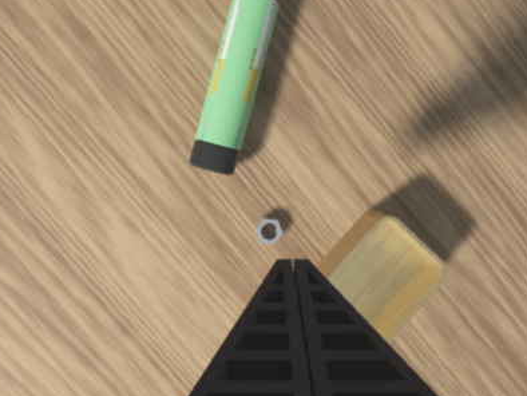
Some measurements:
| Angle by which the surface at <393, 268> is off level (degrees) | 0 deg |
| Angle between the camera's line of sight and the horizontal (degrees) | 81 deg |
